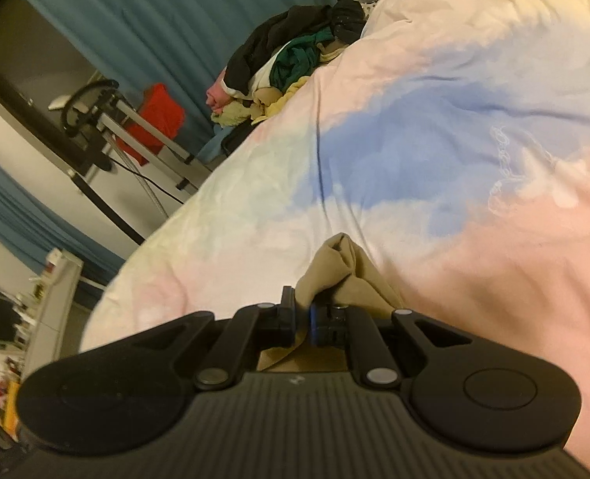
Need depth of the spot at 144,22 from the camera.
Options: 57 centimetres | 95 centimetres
95 centimetres

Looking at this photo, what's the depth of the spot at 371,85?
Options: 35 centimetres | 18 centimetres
35 centimetres

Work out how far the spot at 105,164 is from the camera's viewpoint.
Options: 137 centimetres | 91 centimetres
137 centimetres

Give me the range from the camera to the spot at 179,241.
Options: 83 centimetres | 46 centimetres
46 centimetres

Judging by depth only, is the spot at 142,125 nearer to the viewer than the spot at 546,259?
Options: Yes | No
No

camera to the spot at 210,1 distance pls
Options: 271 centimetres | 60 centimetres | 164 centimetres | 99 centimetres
99 centimetres

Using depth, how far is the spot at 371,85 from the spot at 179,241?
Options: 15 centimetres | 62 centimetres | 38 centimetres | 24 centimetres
38 centimetres

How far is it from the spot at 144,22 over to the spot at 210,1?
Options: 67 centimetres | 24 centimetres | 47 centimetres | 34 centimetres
34 centimetres

